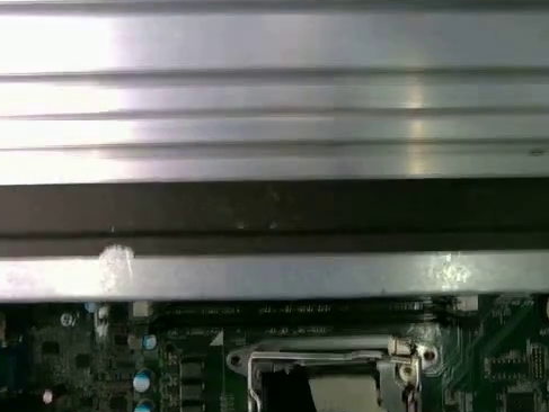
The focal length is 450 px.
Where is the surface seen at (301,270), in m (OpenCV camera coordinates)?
(0.004, 0.010, 0.069)

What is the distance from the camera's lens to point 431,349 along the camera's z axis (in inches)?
8.63

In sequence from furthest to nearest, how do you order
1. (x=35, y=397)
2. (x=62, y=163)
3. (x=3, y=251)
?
(x=62, y=163) → (x=35, y=397) → (x=3, y=251)

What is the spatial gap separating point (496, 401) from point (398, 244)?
197 millimetres

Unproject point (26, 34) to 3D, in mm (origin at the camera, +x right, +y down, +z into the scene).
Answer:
(-135, -94, 239)

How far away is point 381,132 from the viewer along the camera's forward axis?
252 mm

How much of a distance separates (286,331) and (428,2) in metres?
0.19

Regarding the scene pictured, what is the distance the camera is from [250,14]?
0.25 meters

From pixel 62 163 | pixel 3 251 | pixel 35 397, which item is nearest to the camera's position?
pixel 3 251

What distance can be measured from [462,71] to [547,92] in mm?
50

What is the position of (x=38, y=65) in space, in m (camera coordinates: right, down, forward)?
(-0.128, -0.076, 0.239)

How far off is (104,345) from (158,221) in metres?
0.17

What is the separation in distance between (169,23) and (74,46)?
5.3cm

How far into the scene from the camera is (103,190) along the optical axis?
0.07m

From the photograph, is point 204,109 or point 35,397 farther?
point 204,109

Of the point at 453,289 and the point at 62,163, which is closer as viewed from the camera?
the point at 453,289

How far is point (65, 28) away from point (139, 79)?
4.8 centimetres

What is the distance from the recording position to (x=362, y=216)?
6.9 cm

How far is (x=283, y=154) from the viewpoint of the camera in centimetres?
24.9

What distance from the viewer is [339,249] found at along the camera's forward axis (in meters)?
0.07

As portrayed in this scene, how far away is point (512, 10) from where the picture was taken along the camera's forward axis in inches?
9.96

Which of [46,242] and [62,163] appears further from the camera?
[62,163]

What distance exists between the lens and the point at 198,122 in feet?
0.81
